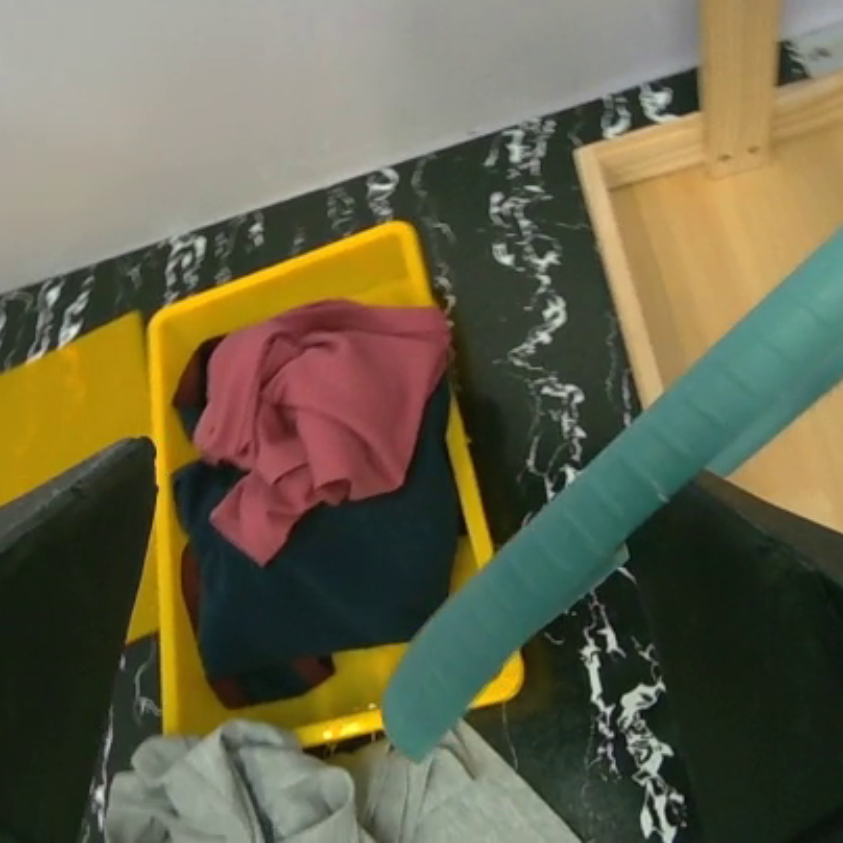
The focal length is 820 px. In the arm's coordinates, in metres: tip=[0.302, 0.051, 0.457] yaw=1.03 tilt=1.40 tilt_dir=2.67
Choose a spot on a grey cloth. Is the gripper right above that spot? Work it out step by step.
Grey cloth: at (241, 781)
Going straight down, the gripper lands at: (639, 706)
Offset right in the picture ≈ -0.225 m
Offset up in the picture ≈ -0.043 m
Picture right, in the arm's axes = (cos(yaw), sin(yaw)) = (cos(1.03), sin(1.03)) = (0.515, 0.857)
Picture up, in the arm's axes = (-sin(yaw), cos(yaw)) = (-0.857, 0.515)
Move = offset right * picture right + offset up * picture up = -0.225 * (0.515, 0.857) + (-0.043) * (-0.857, 0.515) = (-0.079, -0.215) m
New position = tip + move = (0.302, 0.051) + (-0.079, -0.215) = (0.223, -0.164) m
Distance to move = sqrt((-0.079)^2 + (-0.215)^2) = 0.229 m
Lined up (within 0.02 m)? 0.229 >= 0.02, so no
